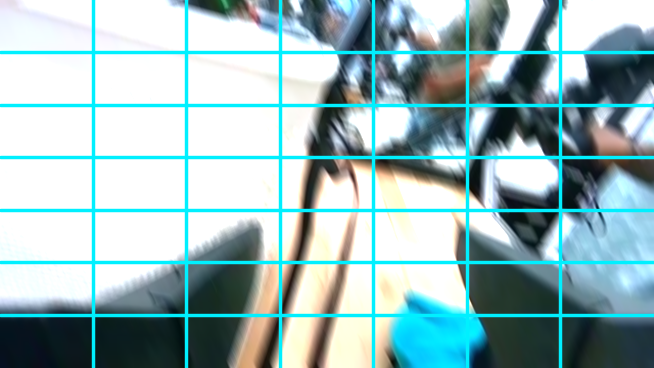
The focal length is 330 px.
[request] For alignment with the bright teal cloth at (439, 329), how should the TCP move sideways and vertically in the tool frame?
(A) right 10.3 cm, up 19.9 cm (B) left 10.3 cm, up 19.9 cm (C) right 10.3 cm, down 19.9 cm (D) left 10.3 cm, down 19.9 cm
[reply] C
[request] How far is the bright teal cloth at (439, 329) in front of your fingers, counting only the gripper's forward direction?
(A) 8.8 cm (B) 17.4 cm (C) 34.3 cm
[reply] B
